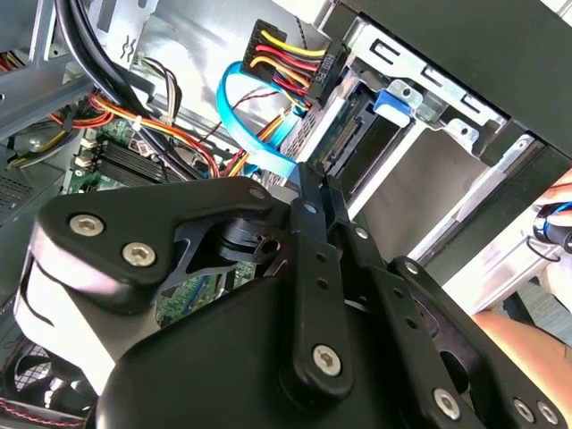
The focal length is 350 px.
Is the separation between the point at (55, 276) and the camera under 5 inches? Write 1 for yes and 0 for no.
1
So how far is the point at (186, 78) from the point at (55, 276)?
10.8 inches
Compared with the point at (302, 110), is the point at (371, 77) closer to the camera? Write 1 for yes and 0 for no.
1
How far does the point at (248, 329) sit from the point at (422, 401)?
1.4 inches
